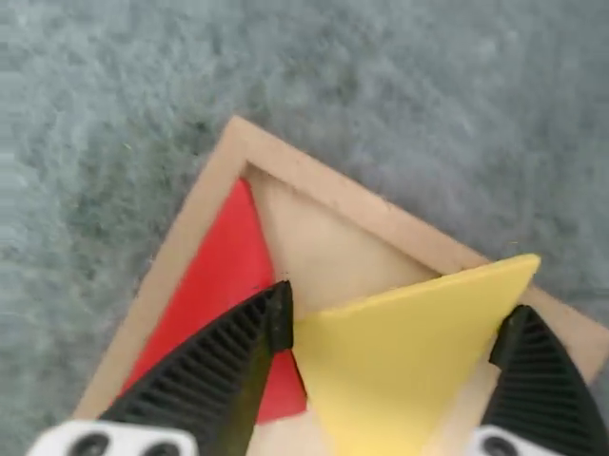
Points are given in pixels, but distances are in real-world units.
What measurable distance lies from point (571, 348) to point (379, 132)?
81 millimetres

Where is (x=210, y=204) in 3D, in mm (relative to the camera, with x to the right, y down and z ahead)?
(-30, -7, 126)

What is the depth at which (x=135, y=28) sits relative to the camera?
0.127 metres

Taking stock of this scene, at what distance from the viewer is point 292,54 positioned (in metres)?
0.124

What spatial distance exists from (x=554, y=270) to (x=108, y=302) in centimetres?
13.4

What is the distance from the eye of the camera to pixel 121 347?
132mm

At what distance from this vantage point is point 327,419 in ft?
0.410

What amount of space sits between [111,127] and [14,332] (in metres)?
0.073

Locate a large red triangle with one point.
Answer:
[214,304]

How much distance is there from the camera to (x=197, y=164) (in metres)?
0.129

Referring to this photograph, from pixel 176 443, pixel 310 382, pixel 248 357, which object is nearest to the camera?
pixel 176 443

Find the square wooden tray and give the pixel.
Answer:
(324, 181)

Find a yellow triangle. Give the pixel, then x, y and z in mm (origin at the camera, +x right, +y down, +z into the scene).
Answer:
(400,361), at (24, 37, 118)

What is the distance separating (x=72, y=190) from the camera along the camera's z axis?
0.433ft

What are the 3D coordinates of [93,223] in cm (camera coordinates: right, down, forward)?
(-6.8, -0.1, 13.2)

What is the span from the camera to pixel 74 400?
13.7 centimetres

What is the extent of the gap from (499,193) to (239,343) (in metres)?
0.083

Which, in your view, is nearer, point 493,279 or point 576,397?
point 576,397

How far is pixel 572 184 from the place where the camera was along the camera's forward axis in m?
0.122

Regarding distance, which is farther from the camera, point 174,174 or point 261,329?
point 174,174
